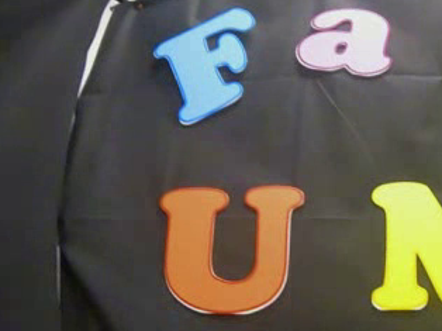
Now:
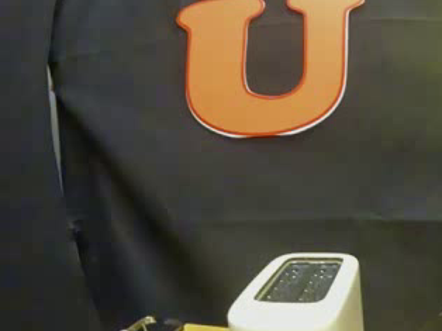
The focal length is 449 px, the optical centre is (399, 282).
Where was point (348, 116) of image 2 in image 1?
[289, 301]
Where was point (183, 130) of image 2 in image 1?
[162, 300]
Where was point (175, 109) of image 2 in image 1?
[156, 281]
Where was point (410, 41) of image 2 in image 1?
[338, 237]
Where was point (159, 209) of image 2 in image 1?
out of view
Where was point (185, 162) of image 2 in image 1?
[162, 325]
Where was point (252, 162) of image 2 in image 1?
out of view
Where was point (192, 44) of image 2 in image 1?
[171, 228]
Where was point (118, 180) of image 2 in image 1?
out of view
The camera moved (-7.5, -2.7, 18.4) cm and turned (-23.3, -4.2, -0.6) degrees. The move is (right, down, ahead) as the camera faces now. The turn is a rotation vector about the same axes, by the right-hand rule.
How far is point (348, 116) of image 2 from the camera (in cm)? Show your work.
Match in image 1: (289, 301)
Lens distortion: too large to triangulate
Depth by eye ≈ 65.1 cm
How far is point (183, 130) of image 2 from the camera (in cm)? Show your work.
Match in image 1: (162, 300)
Lens distortion: too large to triangulate
Depth by eye ≈ 63.5 cm
